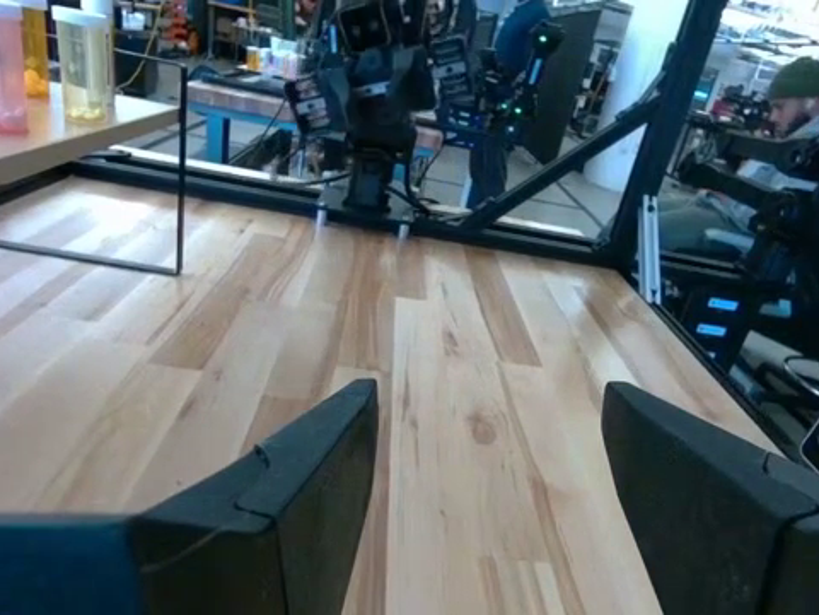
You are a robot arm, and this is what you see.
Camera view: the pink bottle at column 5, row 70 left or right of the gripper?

Left

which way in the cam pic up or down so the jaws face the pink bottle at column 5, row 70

Up

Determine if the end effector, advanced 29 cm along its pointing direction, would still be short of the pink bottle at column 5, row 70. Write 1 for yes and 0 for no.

0

